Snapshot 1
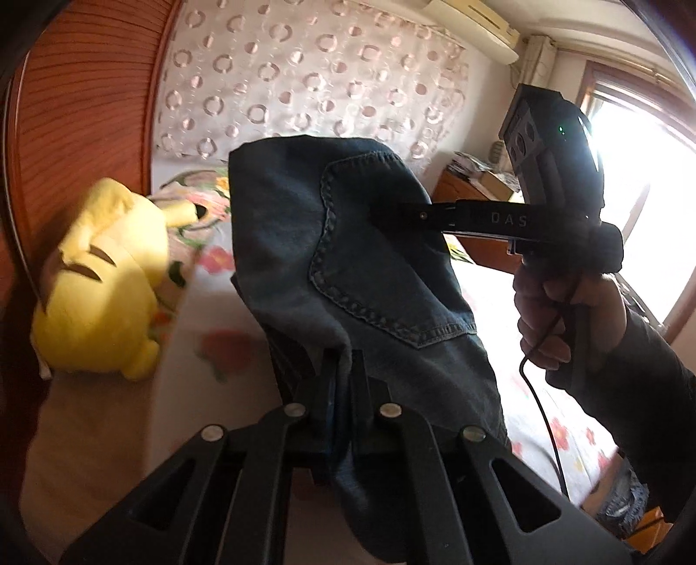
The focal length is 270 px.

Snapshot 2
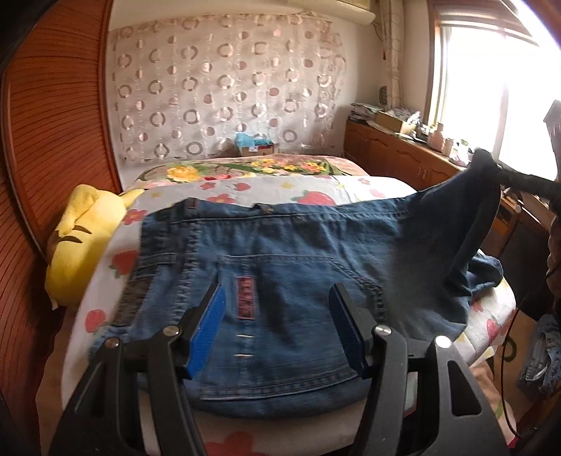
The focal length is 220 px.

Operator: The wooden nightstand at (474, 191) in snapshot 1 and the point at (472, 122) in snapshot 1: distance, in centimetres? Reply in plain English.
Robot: About 71.6 centimetres.
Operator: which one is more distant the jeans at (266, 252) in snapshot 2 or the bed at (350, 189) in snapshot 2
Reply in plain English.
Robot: My answer is the bed.
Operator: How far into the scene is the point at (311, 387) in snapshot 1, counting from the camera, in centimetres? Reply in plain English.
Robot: 9.3 centimetres or so.
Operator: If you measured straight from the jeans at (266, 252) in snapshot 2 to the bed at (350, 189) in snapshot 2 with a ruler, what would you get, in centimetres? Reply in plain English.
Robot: roughly 29.2 centimetres
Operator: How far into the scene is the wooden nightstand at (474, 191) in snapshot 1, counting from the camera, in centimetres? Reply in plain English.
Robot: 176.7 centimetres.
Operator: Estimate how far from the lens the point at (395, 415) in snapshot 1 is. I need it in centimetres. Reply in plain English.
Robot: Roughly 7.4 centimetres.
